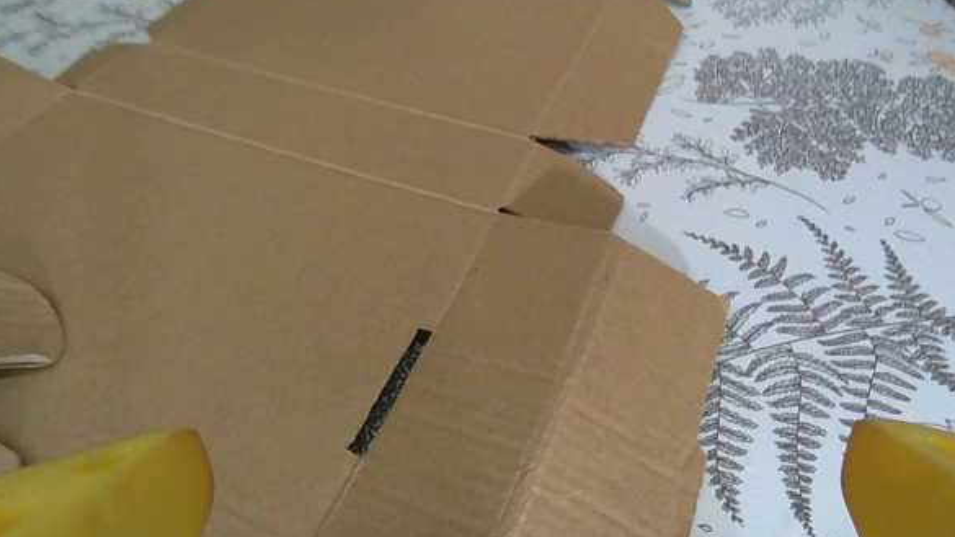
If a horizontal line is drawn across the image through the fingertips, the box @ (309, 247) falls above it.
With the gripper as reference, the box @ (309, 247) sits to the left.
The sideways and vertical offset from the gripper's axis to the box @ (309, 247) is 6.9 centimeters to the left and 2.6 centimeters down.
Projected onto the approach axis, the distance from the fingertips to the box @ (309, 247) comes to 11.6 centimeters.
